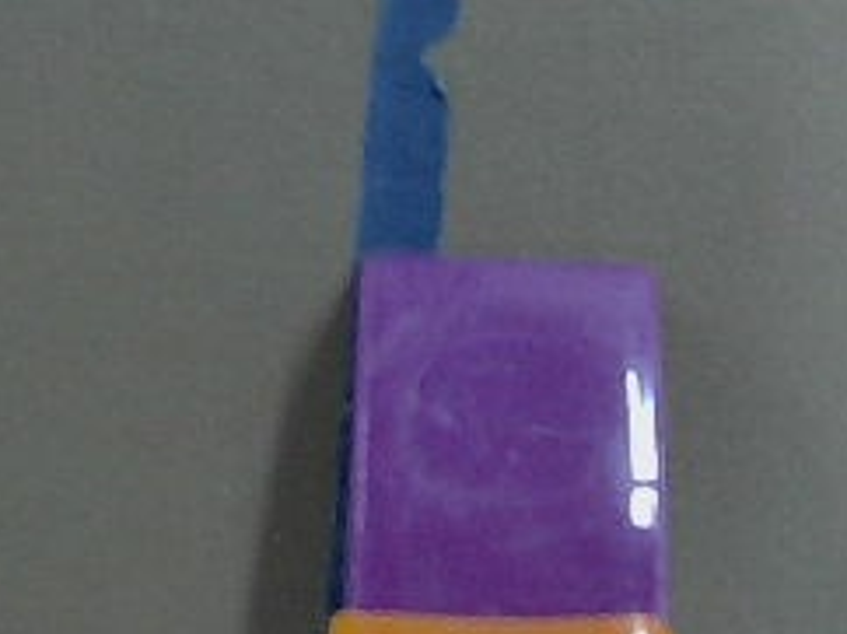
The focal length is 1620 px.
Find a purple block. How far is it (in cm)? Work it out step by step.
Position in the image: (509, 464)
Edge pixels: (355, 436), (659, 436)
Span in pixels = 659 - 355 = 304 px
Actual span ≈ 3.2 cm
Distance from the camera = focal length * actual span / span in pixels = 1620 * 3.2 / 304 = 17.1 cm
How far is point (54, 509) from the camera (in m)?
0.189
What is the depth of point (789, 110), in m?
0.191
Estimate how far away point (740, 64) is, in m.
0.191
